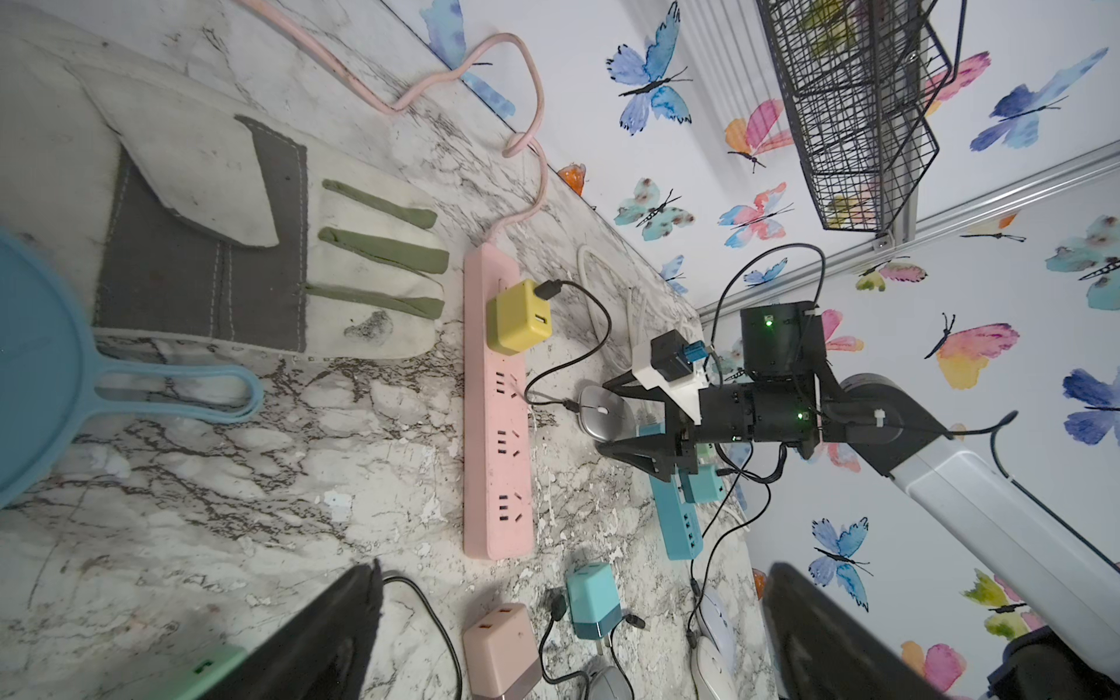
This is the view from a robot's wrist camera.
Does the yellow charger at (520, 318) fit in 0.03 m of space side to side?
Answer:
no
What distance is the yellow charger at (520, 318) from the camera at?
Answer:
27.6 cm
